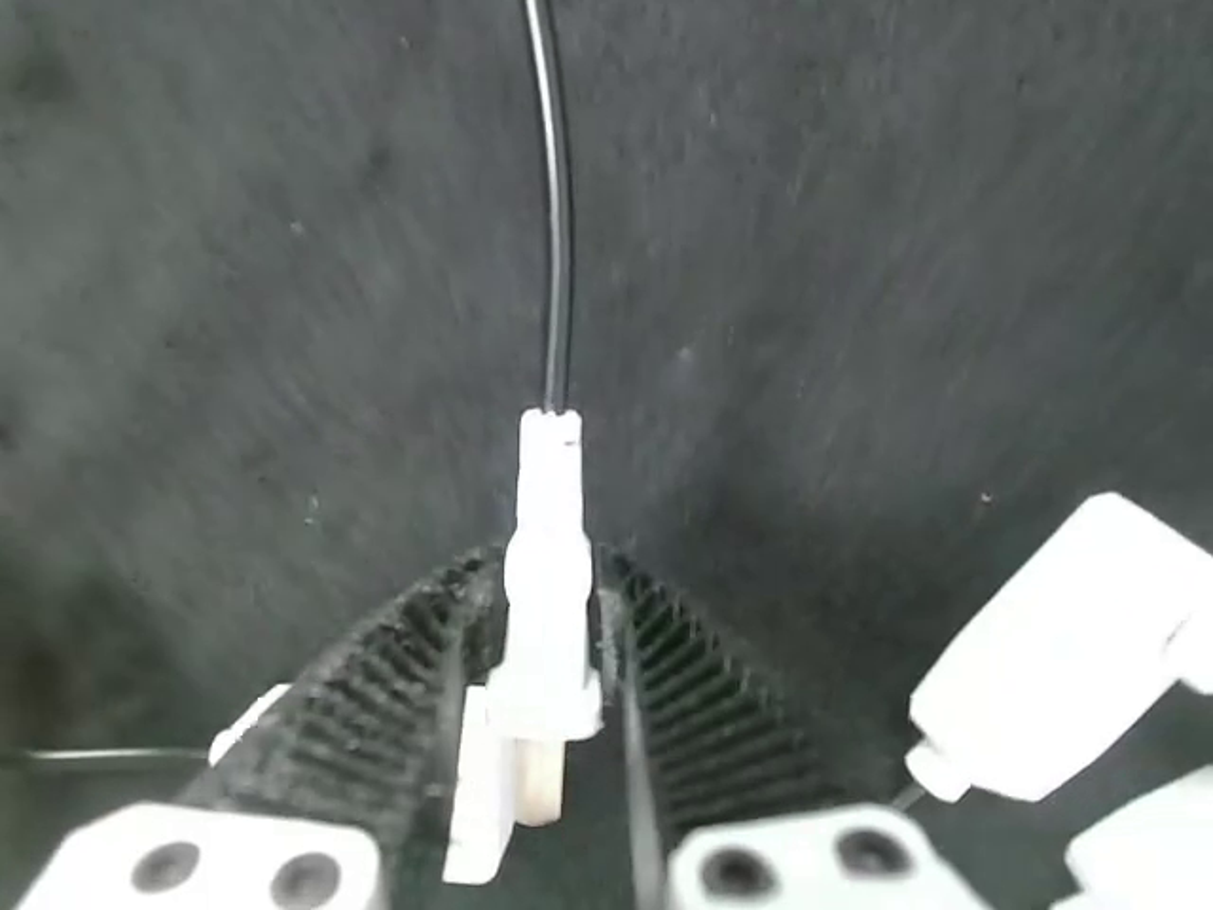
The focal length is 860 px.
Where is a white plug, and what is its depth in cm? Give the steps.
Location: (1092, 630)
Endpoints: (947, 800), (1193, 544)
Size in pixels = √((1193 - 947)² + (800 - 544)²) = 355 px
Real size ≈ 5.8 cm
Distance from the camera = focal length · real size / size in pixels = 860 · 5.8 / 355 = 14.1 cm
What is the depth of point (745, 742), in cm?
9.1
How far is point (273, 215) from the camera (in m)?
0.159
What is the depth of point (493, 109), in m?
0.152
